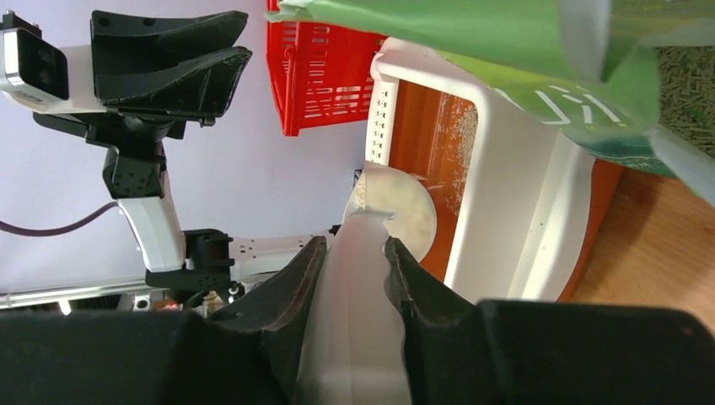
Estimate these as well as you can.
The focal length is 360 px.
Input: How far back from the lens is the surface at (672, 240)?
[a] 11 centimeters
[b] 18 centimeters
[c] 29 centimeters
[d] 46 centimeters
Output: [c]
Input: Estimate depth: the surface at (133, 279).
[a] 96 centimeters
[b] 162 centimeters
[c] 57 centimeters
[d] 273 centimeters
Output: [a]
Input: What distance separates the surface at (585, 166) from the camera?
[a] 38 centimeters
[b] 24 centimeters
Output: [b]
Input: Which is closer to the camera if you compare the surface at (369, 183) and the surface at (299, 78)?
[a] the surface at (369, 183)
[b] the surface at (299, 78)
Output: [a]
